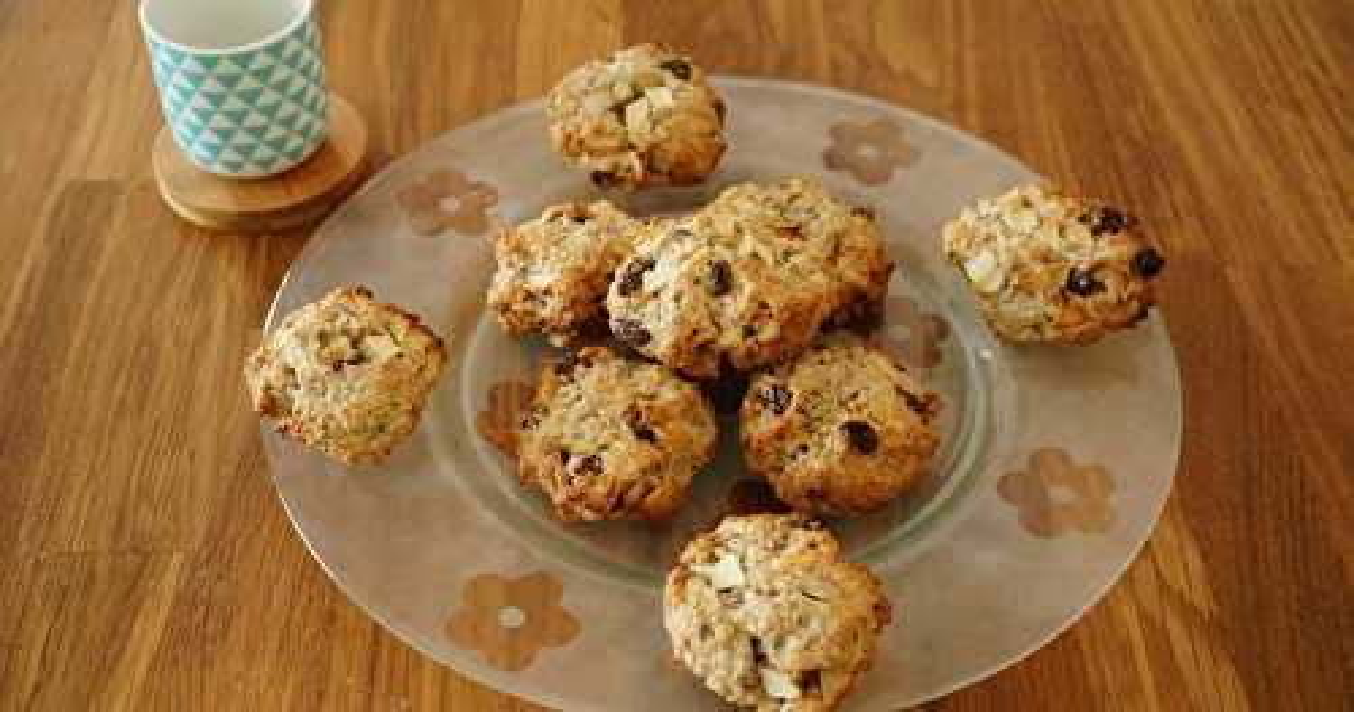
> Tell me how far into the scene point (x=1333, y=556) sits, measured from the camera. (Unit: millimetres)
~841 millimetres
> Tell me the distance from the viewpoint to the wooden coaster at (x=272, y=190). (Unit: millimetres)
~934 millimetres
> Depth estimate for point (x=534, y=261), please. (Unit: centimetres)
~85.9 centimetres
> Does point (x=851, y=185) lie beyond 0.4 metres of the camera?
Yes
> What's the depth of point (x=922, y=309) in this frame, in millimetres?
~900 millimetres
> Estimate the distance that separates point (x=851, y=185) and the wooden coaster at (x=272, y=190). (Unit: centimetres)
~25.3 centimetres
